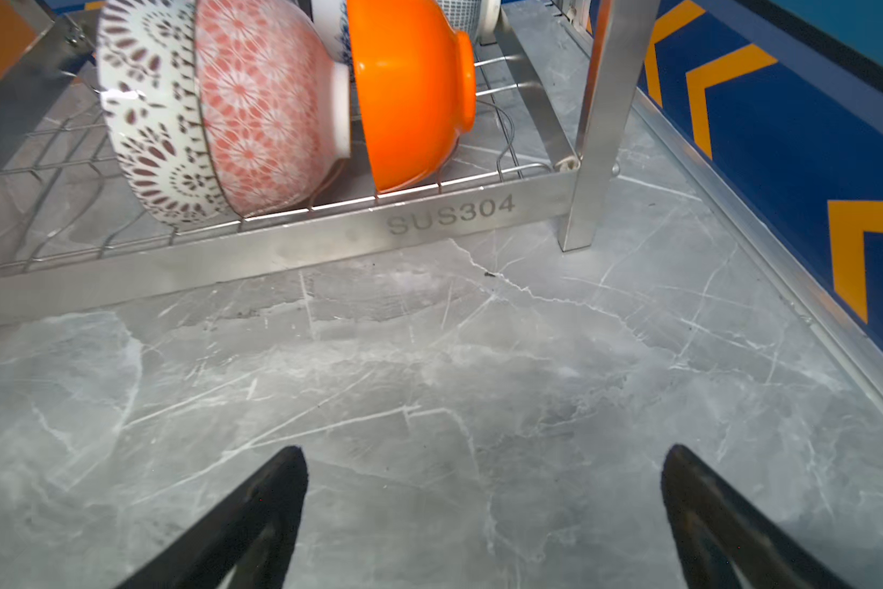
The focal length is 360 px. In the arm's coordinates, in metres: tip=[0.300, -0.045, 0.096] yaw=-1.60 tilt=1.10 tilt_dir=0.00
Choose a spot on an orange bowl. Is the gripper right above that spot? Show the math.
Orange bowl: pixel (410, 72)
Where the gripper would land: (496, 500)
Error right in the image ≈ -0.034 m
Error up in the image ≈ 0.143 m
Image right, in the arm's axes = (cos(yaw), sin(yaw)) = (cos(-1.60), sin(-1.60)) = (-0.029, -1.000)
Image up, in the arm's axes = (-sin(yaw), cos(yaw)) = (1.000, -0.029)
Move = error right × image right + error up × image up = -0.034 × (-0.029, -1.000) + 0.143 × (1.000, -0.029) = (0.144, 0.030) m
New position = tip + move = (0.300, -0.045) + (0.144, 0.030) = (0.444, -0.015) m
Length of the move = √(0.144² + 0.030²) = 0.147 m
Lined up (within 0.02 m)? 0.147 ≥ 0.02, so no
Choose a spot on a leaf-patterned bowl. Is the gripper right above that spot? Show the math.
Leaf-patterned bowl: pixel (147, 102)
Where the gripper would land: (496, 500)
Error right in the image ≈ -0.142 m
Error up in the image ≈ 0.122 m
Image right, in the arm's axes = (cos(yaw), sin(yaw)) = (cos(-1.60), sin(-1.60)) = (-0.029, -1.000)
Image up, in the arm's axes = (-sin(yaw), cos(yaw)) = (1.000, -0.029)
Move = error right × image right + error up × image up = -0.142 × (-0.029, -1.000) + 0.122 × (1.000, -0.029) = (0.126, 0.138) m
New position = tip + move = (0.300, -0.045) + (0.126, 0.138) = (0.426, 0.093) m
Length of the move = √(0.126² + 0.138²) = 0.187 m
Lined up (within 0.02 m)? 0.187 ≥ 0.02, so no
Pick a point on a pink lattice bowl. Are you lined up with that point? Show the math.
Pink lattice bowl: pixel (260, 97)
Where the gripper would land: (496, 500)
Error right in the image ≈ -0.097 m
Error up in the image ≈ 0.127 m
Image right, in the arm's axes = (cos(yaw), sin(yaw)) = (cos(-1.60), sin(-1.60)) = (-0.029, -1.000)
Image up, in the arm's axes = (-sin(yaw), cos(yaw)) = (1.000, -0.029)
Move = error right × image right + error up × image up = -0.097 × (-0.029, -1.000) + 0.127 × (1.000, -0.029) = (0.130, 0.093) m
New position = tip + move = (0.300, -0.045) + (0.130, 0.093) = (0.430, 0.048) m
Length of the move = √(0.130² + 0.093²) = 0.160 m
Lined up (within 0.02 m)? 0.160 ≥ 0.02, so no
